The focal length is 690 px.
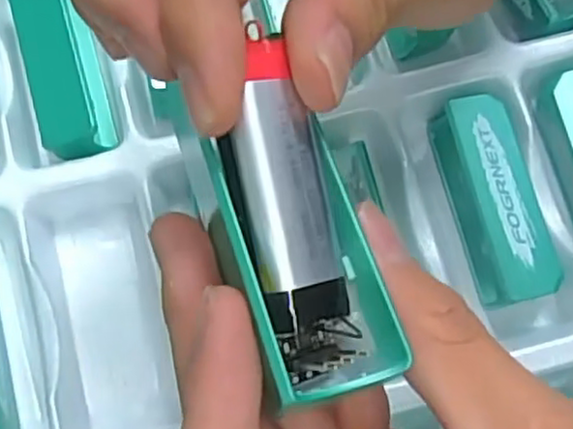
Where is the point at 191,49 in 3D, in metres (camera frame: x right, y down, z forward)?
(-0.017, -0.029, 0.121)

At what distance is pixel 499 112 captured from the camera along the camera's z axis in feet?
0.885

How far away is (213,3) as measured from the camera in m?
0.120

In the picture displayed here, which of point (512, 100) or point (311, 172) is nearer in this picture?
point (311, 172)

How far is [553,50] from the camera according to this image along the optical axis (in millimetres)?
278

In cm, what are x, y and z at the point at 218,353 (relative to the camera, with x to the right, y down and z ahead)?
(-1.2, 2.4, 12.1)

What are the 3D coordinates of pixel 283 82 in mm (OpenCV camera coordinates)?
(-1, -25, 132)

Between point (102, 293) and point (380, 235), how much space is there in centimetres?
16.9

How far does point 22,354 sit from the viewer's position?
0.273 metres

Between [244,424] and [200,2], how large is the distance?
73 mm

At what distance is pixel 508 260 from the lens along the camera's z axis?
25.5cm

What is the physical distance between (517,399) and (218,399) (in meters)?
0.057

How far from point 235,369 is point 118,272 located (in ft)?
0.568

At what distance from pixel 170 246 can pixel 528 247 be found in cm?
15.7

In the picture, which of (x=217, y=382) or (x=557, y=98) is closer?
(x=217, y=382)

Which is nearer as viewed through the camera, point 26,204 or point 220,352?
point 220,352

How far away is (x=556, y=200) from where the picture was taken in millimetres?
268

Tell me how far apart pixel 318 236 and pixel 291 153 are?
0.055 feet

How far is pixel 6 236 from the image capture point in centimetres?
28.3

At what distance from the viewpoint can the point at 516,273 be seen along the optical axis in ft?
0.834

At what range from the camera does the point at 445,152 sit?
285 millimetres
